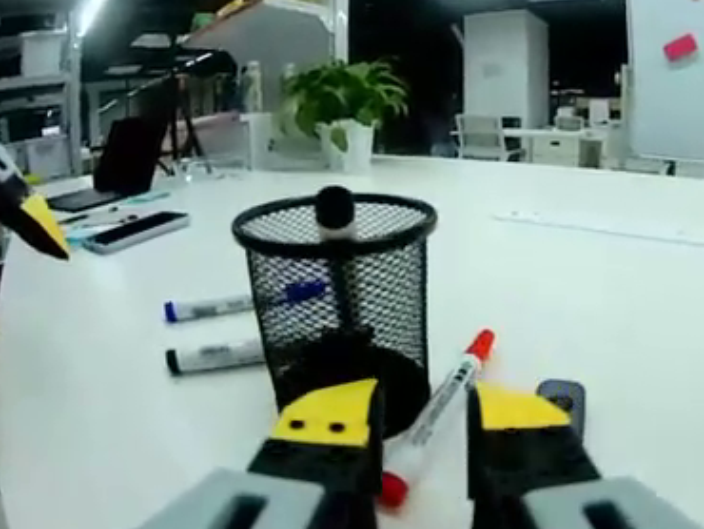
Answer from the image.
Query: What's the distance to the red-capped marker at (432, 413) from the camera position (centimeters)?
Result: Approx. 16.7 cm.
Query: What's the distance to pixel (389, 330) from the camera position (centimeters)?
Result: Approx. 15.3 cm.
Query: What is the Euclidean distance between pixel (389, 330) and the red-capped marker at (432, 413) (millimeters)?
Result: Approx. 48 mm.
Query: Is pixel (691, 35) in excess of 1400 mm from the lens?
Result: No.
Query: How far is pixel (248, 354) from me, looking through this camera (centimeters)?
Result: Approx. 23.1 cm.
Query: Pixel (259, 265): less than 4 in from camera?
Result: No.
